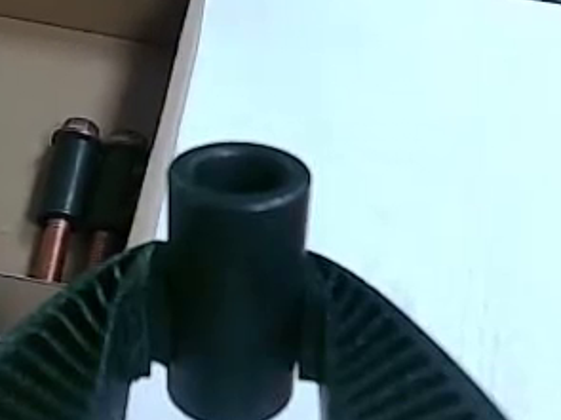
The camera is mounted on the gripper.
Prompt: How far off is the point at (525, 132) from whoever took this picture? Answer in mm.
Response: Roughly 384 millimeters

Prompt: What is the distance between the point at (525, 132) and the point at (75, 113), measured point to point? Answer in mm.
Response: Roughly 198 millimeters

Prompt: How far away does the point at (75, 113) sit from the point where this was shot? Answer in mm.
Response: Roughly 355 millimeters

Prompt: Tell me the distance from the viewpoint to the point at (501, 318). Answer in mm.
Response: Roughly 336 millimeters

Prompt: What's the distance from my viewpoint to the point at (61, 109)? Answer in mm.
Response: Roughly 354 millimeters

Prompt: How far off is the point at (61, 109) from the point at (501, 318)? Answer in mm.
Response: Roughly 196 millimeters

